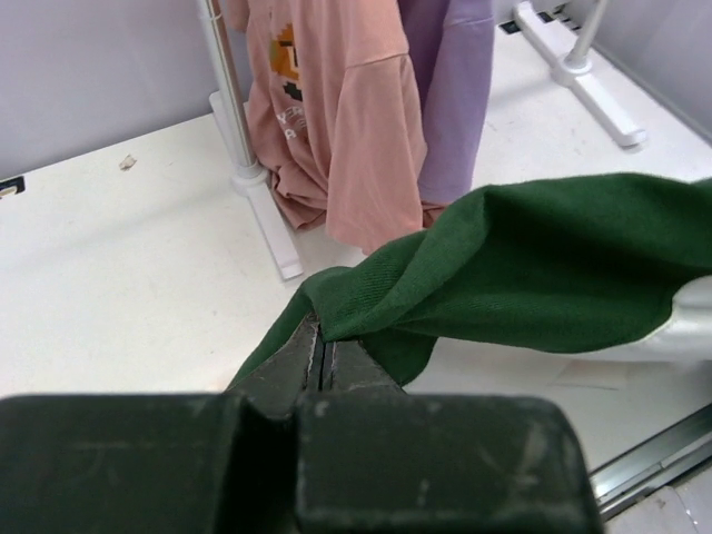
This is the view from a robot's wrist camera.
Is the spot at pixel (246, 89) more than 63 inches from where the picture was taken? Return a boolean.
=> false
What's the distance to the spot at pixel (515, 241) from the camera position?
=> 6.2 inches
please estimate depth for the spot at pixel (387, 107)
=> 12.1 inches
Checking: how far is the spot at pixel (239, 46) from the spot at pixel (387, 107)?
=> 18.0 inches
Which is at less depth: the spot at pixel (542, 290) or the spot at pixel (239, 46)?
=> the spot at pixel (542, 290)
Tell me how far it is between the spot at pixel (583, 69) and the spot at pixel (542, 290).
=> 28.9 inches
Estimate the depth separation of the spot at pixel (583, 69) relative to the spot at pixel (244, 422).
=> 26.7 inches
